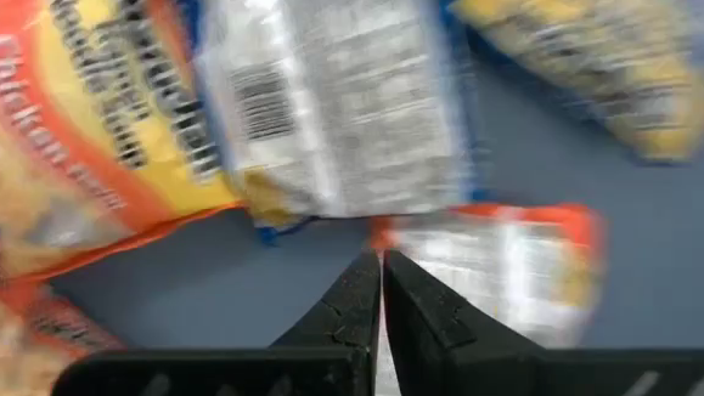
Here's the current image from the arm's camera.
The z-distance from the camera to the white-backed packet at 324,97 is 16.0cm.
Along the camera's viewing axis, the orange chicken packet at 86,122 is 15.3cm out.
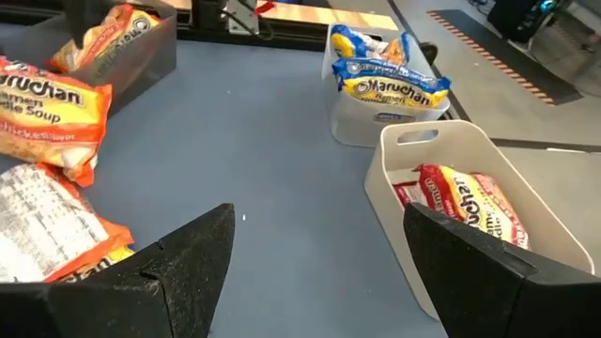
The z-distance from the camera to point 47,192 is 26.1cm.
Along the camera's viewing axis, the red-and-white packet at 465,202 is 26.8cm out.
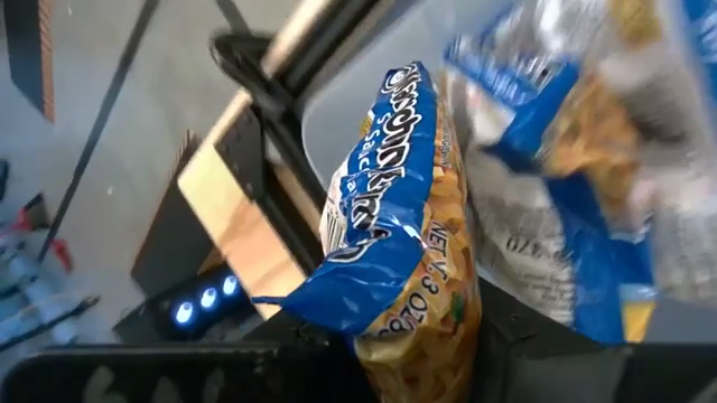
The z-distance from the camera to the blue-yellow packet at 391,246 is 7.3cm.
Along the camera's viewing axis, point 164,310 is 133.3cm out.
